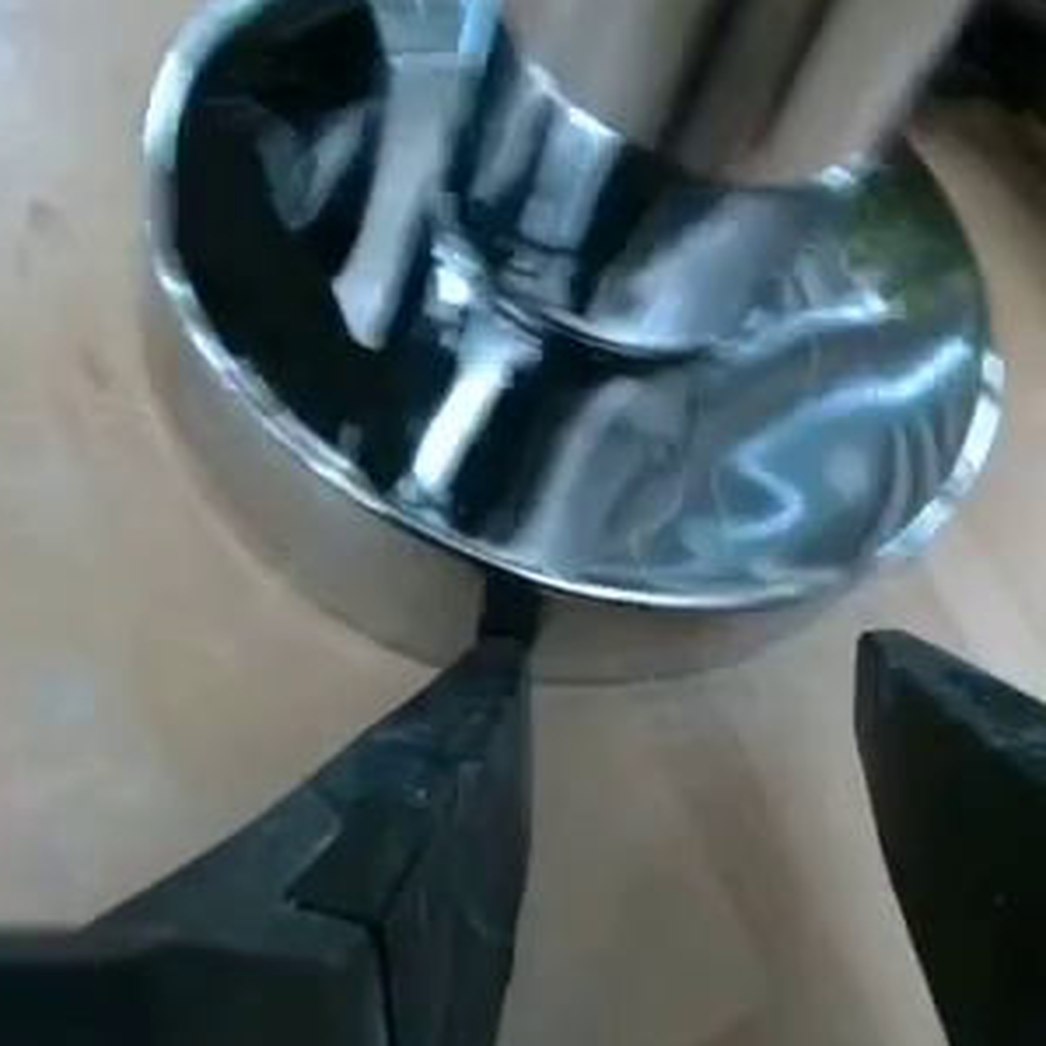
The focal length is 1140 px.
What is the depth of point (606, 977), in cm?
9.9
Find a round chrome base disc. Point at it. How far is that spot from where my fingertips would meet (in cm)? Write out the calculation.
Where the fingertips would meet: at (701, 711), depth ≈ 10.9 cm
Round chrome base disc: at (694, 491), depth ≈ 11.0 cm
Forward = object depth − fingertip depth = 11.0 − 10.9 = 0.1 cm
Right of the fingertips ≈ -0.1 cm
Down from the fingertips ≈ -2.1 cm
Straight-line distance = √(forward² + right² + down²) = √(0.1² + (-0.1)² + (-2.1)²) = 2.1 cm
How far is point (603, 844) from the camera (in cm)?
10.6
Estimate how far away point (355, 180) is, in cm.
11.6
